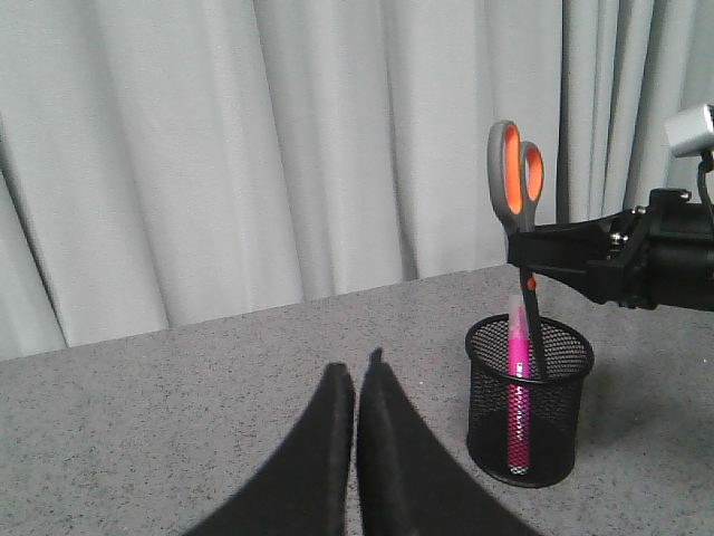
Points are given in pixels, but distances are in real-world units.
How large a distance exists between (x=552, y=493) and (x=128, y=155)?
49.2cm

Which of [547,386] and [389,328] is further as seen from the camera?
[389,328]

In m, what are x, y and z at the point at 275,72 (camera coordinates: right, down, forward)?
(-0.088, -0.184, 0.586)

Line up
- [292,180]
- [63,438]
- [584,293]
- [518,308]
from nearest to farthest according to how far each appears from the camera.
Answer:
[584,293], [518,308], [63,438], [292,180]

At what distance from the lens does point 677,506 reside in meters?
0.380

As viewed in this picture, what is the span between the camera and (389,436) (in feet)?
0.272

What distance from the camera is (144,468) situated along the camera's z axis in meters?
0.436

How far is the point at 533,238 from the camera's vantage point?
1.205 ft

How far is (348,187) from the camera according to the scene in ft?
2.058

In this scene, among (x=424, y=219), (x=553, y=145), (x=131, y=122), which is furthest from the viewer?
(x=553, y=145)

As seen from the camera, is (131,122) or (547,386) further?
(131,122)

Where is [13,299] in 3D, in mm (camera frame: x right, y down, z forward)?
(-347, 54, 561)

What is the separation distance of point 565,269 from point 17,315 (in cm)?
53.1

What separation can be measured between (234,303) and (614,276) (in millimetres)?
445

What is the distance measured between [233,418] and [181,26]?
0.374 meters

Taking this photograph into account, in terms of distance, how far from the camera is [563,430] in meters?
0.387

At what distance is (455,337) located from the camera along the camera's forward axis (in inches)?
23.03

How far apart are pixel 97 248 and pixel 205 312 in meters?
0.146

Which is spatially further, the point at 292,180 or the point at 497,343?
the point at 292,180

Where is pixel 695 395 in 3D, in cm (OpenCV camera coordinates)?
(29.4, 13.0, 48.3)

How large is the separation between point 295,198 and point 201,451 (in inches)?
11.72

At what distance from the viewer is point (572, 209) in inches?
30.88

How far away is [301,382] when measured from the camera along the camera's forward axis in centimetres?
52.7
